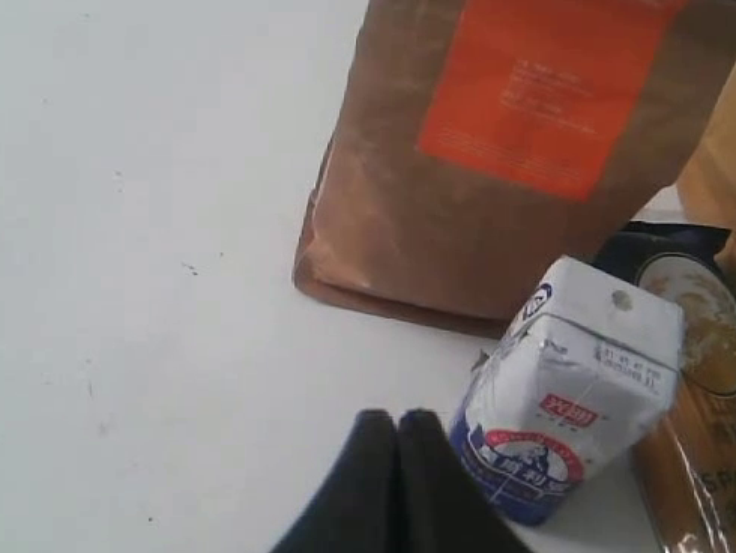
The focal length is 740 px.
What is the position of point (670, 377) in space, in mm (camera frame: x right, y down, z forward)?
(88, 30, 215)

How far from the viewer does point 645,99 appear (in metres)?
0.247

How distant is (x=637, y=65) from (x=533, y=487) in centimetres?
14.8

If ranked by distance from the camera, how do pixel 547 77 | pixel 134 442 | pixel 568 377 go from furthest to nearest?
pixel 134 442
pixel 547 77
pixel 568 377

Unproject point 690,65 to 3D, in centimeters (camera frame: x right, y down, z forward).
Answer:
(10.5, -6.9, 24.0)

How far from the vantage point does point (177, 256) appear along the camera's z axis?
0.325 m

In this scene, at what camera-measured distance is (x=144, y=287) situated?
0.311m

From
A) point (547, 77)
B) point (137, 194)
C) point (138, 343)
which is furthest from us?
point (137, 194)

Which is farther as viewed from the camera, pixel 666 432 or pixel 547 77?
pixel 666 432

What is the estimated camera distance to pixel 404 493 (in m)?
0.091

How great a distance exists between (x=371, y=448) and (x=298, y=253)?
0.779 ft

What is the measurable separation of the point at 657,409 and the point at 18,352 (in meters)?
0.223

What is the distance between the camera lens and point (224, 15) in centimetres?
44.8

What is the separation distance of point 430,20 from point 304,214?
14.1cm

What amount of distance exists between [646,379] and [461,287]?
0.107m

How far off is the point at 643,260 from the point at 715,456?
0.098 meters

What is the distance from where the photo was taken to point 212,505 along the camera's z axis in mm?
261

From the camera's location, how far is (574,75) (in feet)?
0.801

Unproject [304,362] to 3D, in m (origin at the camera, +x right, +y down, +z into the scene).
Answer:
(-0.026, 0.036, 0.305)

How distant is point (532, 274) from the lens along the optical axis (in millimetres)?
299

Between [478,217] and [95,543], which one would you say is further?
[478,217]

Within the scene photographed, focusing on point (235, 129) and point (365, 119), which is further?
point (235, 129)

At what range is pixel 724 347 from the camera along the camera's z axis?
0.327 metres
